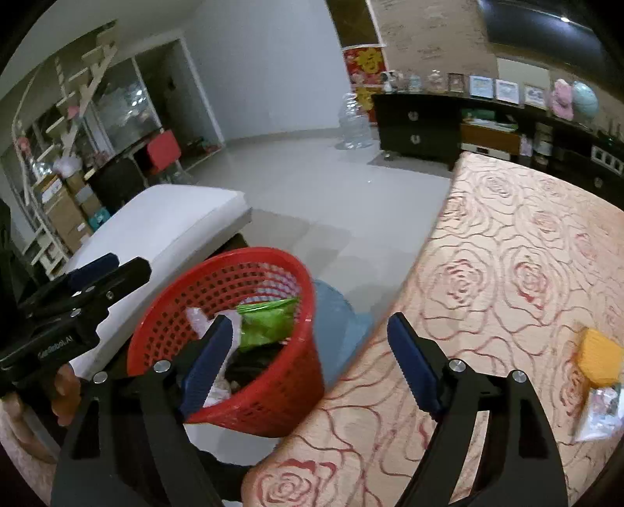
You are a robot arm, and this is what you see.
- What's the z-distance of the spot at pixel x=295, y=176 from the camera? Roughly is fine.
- 156 cm.
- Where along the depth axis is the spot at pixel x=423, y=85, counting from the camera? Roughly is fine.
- 98 cm.
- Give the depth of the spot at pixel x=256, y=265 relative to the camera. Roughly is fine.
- 28 cm.
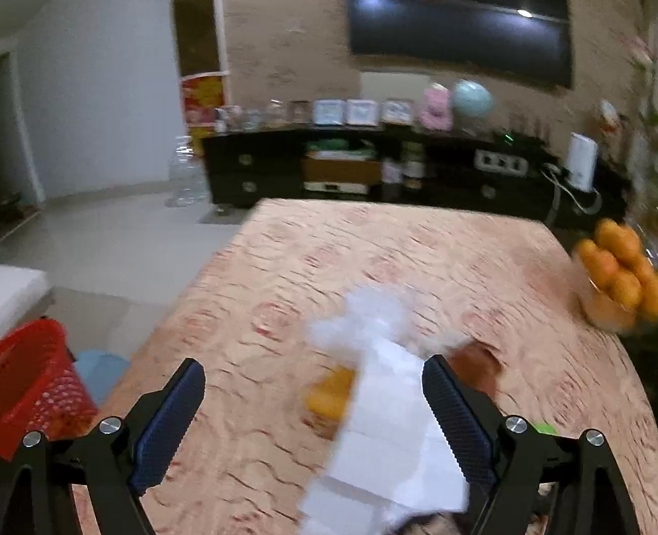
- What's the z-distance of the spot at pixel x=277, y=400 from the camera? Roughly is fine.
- 28 cm.
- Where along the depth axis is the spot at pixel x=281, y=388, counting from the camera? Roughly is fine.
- 29 cm.
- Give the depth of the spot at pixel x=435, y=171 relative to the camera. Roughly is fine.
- 122 cm.
